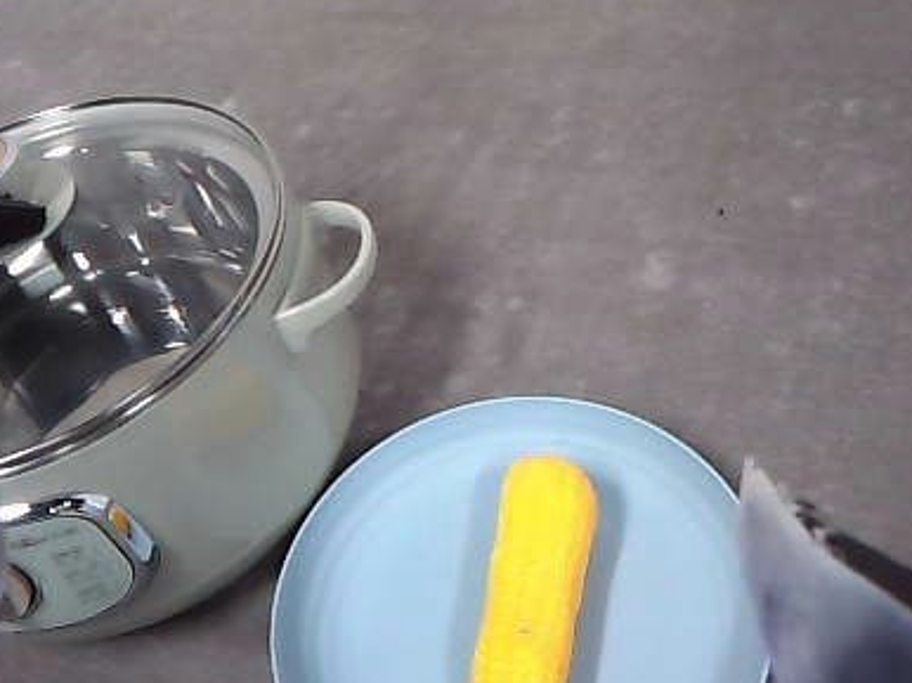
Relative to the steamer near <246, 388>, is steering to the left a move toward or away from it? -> toward
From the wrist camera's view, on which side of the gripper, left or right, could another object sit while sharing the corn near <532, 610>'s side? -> right
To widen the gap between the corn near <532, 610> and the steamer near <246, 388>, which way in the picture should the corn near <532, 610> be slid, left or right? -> right
